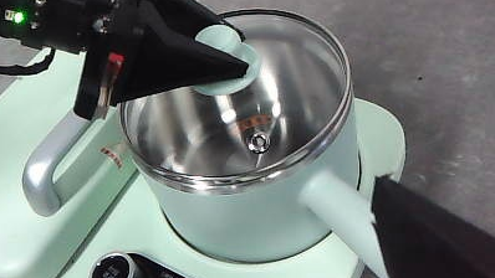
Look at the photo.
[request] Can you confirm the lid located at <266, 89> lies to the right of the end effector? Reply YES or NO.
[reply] YES
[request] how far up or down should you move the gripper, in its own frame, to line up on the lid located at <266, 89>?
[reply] Shift 8.9 cm down.
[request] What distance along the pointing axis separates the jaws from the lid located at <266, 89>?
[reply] The lid located at <266, 89>: 25.6 cm.
